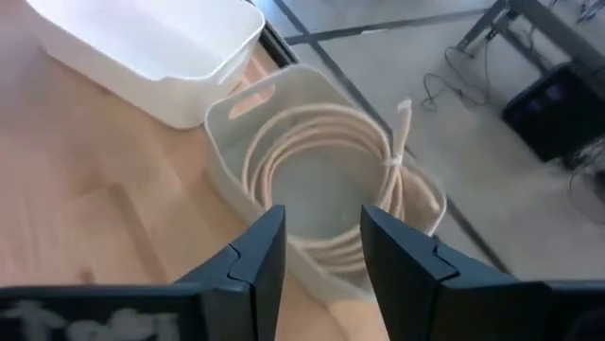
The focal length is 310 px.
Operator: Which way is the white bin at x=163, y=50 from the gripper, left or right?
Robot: left
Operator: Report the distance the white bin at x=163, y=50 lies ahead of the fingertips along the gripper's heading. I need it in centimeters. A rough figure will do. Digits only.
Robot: 28
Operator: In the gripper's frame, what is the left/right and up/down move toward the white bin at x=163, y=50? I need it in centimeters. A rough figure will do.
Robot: 17 to the left, then 6 up
